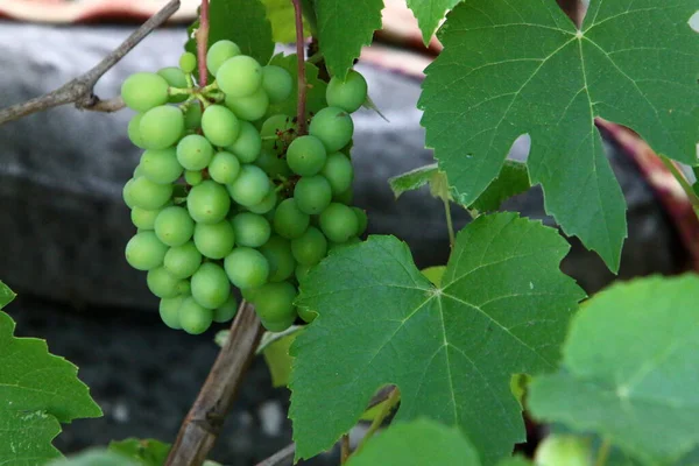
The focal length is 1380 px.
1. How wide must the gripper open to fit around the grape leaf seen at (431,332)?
4.6 inches
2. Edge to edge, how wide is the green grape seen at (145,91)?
0.6 inches
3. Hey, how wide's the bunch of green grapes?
3.5 inches
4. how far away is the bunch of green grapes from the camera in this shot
20.7 inches
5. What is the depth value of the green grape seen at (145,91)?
20.7 inches
